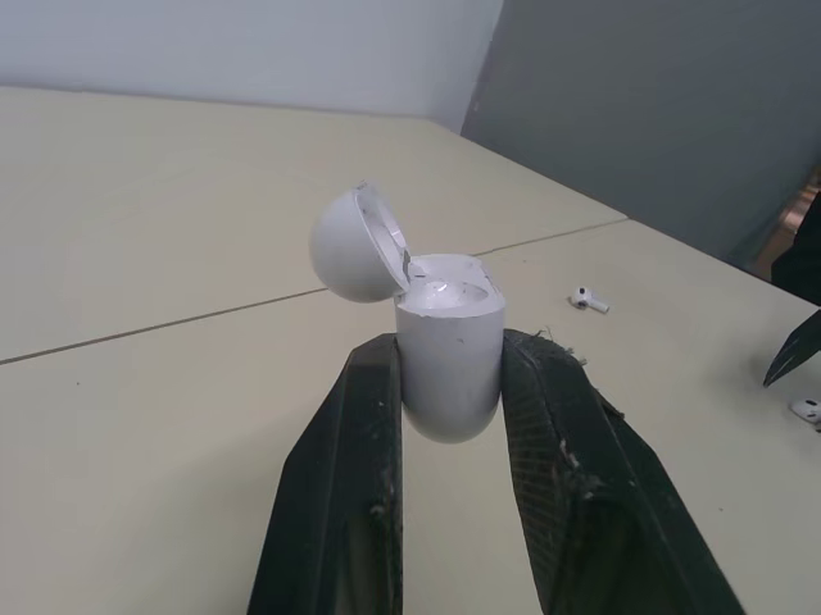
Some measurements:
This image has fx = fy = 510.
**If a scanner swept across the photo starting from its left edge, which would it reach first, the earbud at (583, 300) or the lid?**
the lid

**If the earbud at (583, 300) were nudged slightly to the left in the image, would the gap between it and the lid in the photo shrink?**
yes

